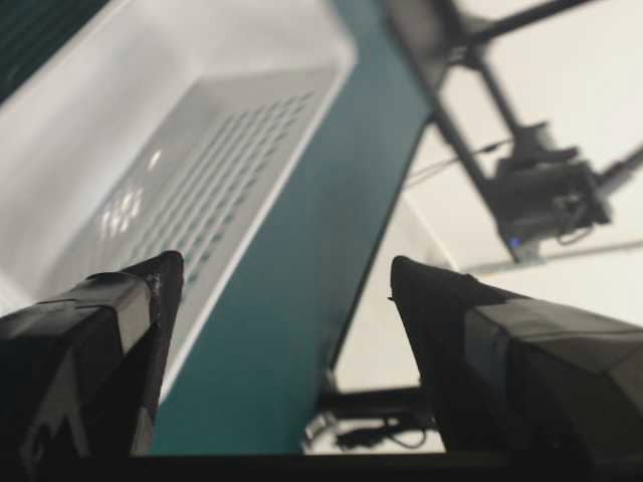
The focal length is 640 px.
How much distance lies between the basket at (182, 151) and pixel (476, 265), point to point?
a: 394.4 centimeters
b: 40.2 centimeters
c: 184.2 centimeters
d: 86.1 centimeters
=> c
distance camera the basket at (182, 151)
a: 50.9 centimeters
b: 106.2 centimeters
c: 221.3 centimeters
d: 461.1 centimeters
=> a
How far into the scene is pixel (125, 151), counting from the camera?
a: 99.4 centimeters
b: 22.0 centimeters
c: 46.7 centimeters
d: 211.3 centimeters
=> c
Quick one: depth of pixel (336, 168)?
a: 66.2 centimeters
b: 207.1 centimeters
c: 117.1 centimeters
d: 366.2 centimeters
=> a
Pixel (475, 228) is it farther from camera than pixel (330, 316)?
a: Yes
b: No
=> a
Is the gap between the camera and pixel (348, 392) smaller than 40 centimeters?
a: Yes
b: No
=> b
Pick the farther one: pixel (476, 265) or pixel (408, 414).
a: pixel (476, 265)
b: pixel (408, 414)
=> a
